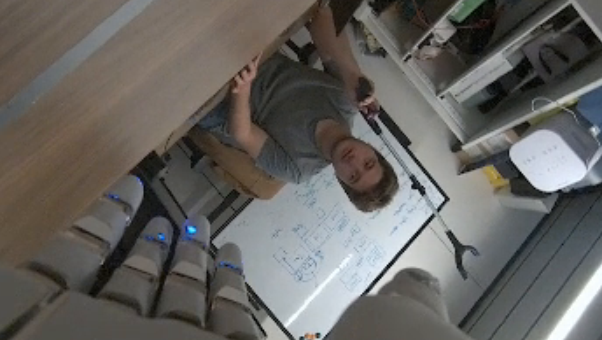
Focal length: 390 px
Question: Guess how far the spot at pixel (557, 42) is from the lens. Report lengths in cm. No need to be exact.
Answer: It's roughly 194 cm from the lens.

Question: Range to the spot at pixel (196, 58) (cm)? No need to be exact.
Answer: About 42 cm from the camera.

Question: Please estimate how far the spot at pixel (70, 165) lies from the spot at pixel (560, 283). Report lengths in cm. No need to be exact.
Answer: I get 245 cm.

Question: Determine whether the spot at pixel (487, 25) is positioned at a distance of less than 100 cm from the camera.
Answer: No

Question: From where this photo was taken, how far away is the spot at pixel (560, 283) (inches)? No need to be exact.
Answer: Around 85 in.

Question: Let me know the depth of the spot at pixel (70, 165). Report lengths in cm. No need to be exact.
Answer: Estimated at 36 cm.

